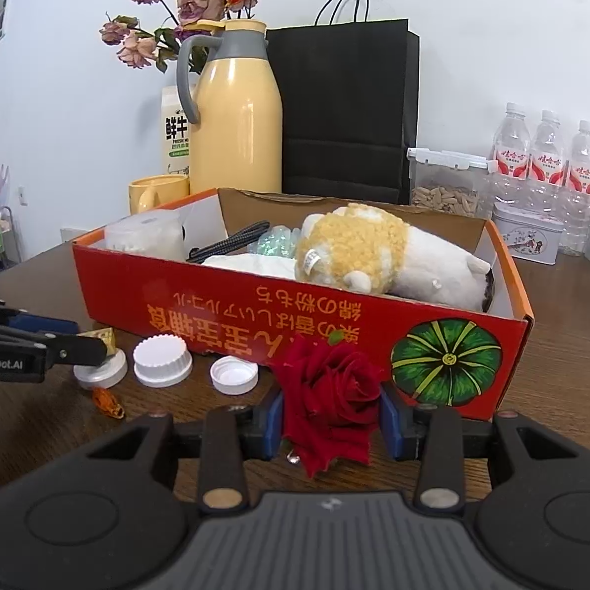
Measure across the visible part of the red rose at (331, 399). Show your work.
Real size: about 4.5 cm
Edges: (322, 342), (342, 457)
Size in pixels = sqrt((342 - 322)^2 + (457 - 342)^2) = 117 px
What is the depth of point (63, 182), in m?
0.990
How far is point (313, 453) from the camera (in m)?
0.132
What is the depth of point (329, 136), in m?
0.536
